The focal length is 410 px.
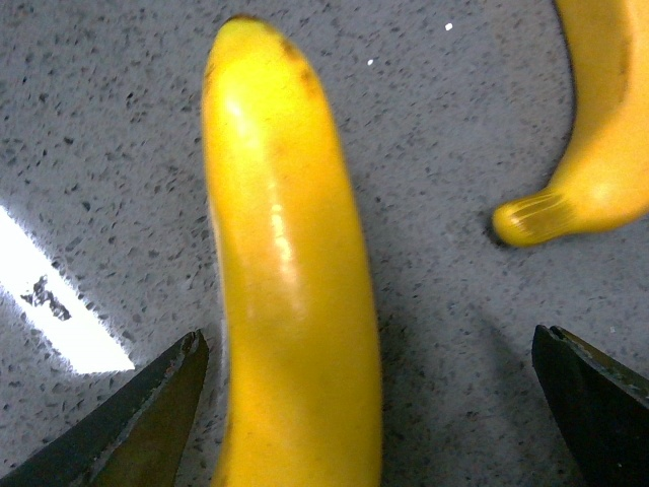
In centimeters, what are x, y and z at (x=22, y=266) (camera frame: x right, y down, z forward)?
(-8.4, 0.5, 11.1)

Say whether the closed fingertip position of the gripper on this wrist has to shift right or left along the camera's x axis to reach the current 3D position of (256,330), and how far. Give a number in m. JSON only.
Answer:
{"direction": "left", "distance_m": 0.022}

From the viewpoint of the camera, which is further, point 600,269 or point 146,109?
point 600,269

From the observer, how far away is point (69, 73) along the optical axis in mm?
122

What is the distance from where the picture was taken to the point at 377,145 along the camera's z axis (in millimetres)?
150

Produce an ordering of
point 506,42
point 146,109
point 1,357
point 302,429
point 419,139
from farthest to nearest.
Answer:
point 506,42 > point 419,139 > point 146,109 > point 1,357 > point 302,429

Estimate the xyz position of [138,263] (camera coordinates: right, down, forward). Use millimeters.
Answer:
(-55, 4, 118)

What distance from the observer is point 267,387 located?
0.082 m

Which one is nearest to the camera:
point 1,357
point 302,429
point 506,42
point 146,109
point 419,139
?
point 302,429

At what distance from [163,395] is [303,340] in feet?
0.098

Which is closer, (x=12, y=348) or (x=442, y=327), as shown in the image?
(x=12, y=348)

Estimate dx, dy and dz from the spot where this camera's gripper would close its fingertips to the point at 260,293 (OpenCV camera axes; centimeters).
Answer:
(-2.1, -1.3, -1.7)

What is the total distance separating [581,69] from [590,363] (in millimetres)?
134

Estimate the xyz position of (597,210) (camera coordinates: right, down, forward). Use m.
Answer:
(0.095, -0.013, 0.139)

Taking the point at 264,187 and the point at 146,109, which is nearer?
the point at 264,187

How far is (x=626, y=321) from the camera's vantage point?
159 mm

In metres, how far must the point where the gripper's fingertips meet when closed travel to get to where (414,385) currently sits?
0.045

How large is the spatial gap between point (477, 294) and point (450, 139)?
6.2cm

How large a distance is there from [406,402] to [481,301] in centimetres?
4.5

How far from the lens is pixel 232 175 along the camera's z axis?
0.086m

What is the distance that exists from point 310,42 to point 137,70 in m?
0.062

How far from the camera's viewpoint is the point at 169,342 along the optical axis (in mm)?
117

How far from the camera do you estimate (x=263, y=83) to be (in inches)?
3.45

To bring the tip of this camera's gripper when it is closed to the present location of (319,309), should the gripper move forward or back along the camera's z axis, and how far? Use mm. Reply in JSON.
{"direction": "back", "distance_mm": 18}

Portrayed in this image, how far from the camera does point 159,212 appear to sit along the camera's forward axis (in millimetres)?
125

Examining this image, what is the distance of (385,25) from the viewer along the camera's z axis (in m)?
0.161

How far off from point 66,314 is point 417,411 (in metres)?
0.110
